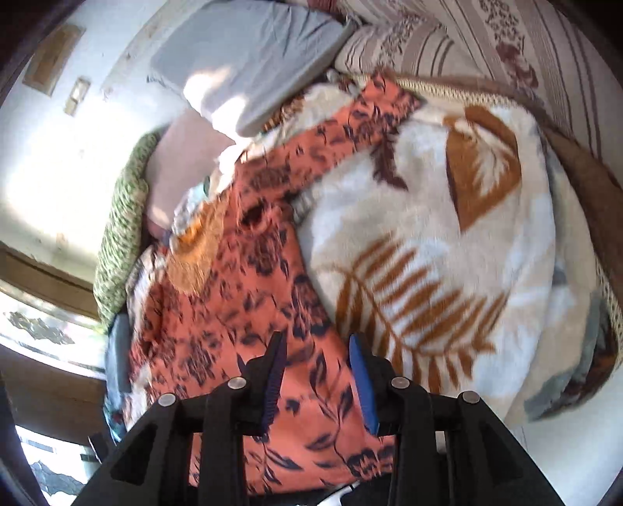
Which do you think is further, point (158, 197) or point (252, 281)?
point (158, 197)

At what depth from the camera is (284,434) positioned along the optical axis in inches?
7.61

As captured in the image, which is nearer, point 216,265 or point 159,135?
point 216,265

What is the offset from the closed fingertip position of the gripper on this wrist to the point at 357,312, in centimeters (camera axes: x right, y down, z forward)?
(3.3, -0.4, 6.7)

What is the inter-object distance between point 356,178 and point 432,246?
0.121 metres

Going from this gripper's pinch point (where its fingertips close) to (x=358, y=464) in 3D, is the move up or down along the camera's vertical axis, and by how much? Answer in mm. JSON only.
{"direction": "down", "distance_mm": 113}

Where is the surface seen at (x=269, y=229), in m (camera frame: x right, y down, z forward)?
(-0.061, -0.057, 0.305)

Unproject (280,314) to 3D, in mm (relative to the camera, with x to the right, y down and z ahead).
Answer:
(-36, 42, 241)

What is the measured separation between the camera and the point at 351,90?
32.5 cm

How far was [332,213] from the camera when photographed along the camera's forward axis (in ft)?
0.809

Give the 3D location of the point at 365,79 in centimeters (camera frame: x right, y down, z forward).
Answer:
(8.1, -32.3, 29.5)

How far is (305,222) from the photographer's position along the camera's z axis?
0.277 meters

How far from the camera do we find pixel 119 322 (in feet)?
2.237

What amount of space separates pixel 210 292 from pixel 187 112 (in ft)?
1.885

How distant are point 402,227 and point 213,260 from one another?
0.328 meters

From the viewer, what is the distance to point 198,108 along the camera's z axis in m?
0.413

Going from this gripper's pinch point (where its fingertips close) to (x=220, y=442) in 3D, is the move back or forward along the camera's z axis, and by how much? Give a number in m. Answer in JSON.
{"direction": "back", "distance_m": 0.080}

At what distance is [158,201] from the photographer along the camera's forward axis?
24.98 inches

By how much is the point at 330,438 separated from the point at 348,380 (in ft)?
0.185

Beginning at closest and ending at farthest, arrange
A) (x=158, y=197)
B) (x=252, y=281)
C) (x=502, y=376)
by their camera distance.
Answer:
(x=502, y=376) → (x=252, y=281) → (x=158, y=197)

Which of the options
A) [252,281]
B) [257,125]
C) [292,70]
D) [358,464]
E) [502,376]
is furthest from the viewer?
[257,125]

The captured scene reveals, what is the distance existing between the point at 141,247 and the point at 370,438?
0.910 m

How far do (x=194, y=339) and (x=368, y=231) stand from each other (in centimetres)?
31.5

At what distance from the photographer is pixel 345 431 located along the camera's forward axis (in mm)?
160

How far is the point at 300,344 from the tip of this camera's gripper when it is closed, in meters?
0.085

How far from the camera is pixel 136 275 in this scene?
73.0cm

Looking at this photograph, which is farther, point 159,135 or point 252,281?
point 159,135
